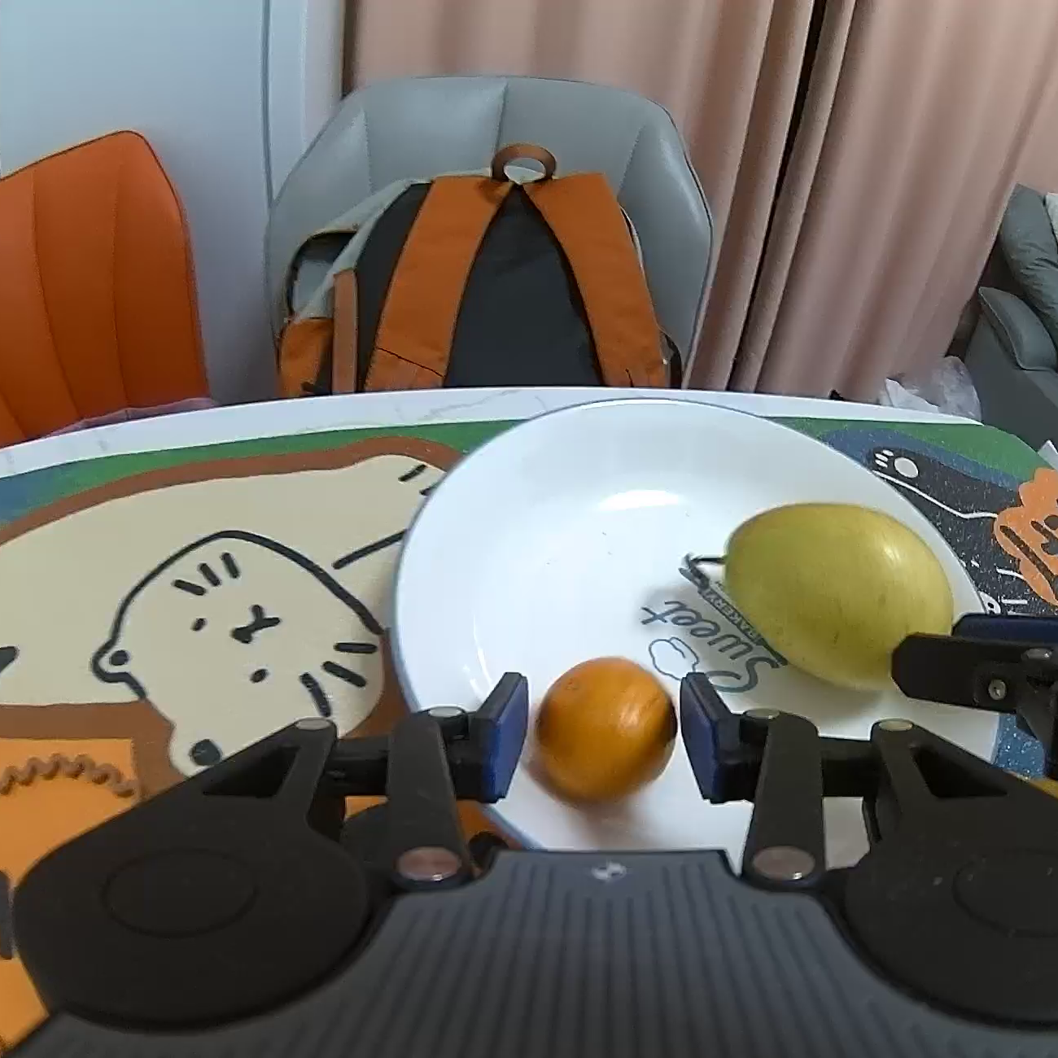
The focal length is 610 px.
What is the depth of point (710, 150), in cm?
117.6
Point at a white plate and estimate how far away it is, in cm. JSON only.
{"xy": [581, 489], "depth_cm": 24.3}
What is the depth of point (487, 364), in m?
0.50
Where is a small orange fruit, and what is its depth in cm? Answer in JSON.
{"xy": [605, 729], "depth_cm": 13.8}
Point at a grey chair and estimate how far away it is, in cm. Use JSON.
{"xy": [491, 123], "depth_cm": 56.6}
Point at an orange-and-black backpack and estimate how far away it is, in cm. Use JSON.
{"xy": [491, 286], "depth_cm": 50.4}
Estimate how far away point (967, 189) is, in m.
1.32
